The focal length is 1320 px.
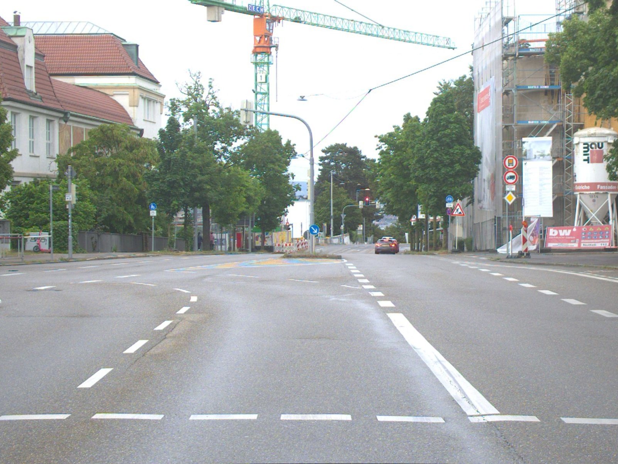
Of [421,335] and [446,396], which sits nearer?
[446,396]

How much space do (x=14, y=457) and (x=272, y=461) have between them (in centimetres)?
160

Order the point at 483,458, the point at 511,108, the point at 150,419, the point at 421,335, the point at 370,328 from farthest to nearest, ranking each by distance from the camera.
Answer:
1. the point at 511,108
2. the point at 370,328
3. the point at 421,335
4. the point at 150,419
5. the point at 483,458

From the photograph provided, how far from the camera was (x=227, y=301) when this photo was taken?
77.4 feet

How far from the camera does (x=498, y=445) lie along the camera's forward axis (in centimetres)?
896

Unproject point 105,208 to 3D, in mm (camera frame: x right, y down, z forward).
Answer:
(-10483, -1194, 68390)

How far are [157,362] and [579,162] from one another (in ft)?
212

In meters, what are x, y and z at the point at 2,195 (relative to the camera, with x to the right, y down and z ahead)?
(-14.71, -1.72, 63.85)

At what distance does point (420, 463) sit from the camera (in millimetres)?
8067

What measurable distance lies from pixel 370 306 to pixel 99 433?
1345 centimetres

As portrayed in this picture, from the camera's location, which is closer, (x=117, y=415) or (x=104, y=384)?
(x=117, y=415)

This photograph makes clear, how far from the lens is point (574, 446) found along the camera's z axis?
28.8 ft

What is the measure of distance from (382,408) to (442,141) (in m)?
66.2

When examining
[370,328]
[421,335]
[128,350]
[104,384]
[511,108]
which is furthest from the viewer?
[511,108]

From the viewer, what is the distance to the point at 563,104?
7609 cm

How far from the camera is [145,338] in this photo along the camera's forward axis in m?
16.5

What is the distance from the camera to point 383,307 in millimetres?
21961

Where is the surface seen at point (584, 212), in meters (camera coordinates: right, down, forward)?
(15.89, -1.09, 75.98)

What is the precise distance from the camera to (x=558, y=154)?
7142 centimetres

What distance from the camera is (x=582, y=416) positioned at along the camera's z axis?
10.3 meters

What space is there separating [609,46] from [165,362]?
137 feet

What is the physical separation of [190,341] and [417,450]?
7.56 metres

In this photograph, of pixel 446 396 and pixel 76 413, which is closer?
pixel 76 413
